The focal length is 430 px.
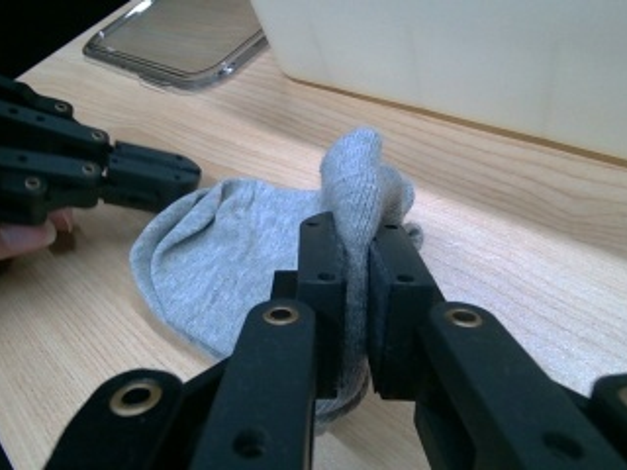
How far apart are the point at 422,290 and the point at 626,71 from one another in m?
0.118

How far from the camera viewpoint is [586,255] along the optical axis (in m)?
0.144

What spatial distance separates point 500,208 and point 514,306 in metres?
0.042

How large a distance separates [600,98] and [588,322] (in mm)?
76

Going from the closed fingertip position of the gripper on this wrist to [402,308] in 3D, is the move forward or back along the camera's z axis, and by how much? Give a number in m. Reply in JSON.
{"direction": "back", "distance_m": 0.040}

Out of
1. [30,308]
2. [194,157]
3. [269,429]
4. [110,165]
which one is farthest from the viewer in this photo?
[194,157]

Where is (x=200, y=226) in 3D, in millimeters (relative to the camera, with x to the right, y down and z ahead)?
(-49, -4, 186)

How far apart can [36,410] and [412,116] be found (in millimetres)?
209

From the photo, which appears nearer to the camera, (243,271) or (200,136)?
(243,271)

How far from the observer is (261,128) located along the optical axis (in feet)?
0.793

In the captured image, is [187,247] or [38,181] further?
[187,247]

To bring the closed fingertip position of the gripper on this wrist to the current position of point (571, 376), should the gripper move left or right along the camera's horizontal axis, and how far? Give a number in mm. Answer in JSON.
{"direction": "right", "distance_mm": 66}

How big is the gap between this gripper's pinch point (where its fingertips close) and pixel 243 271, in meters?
0.070

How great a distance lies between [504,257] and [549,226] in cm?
2.1

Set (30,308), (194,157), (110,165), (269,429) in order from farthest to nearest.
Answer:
(194,157) → (30,308) → (110,165) → (269,429)

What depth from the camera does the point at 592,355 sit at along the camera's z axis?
4.93 inches

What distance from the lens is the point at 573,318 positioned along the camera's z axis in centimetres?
13.3

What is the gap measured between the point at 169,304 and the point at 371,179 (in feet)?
0.367

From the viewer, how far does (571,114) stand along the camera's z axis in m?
0.157

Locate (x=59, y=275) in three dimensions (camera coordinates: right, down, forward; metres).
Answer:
(-0.127, 0.020, 0.212)

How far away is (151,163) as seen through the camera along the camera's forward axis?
0.632 feet

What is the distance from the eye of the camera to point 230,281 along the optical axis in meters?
0.170

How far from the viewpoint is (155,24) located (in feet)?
1.240

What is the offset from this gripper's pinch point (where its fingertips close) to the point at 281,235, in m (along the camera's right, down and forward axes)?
(-0.022, -0.006, 0.066)

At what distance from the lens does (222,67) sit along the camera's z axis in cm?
28.7

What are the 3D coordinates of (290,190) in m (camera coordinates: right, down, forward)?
(-0.010, -0.020, 0.192)

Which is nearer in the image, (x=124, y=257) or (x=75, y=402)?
(x=75, y=402)
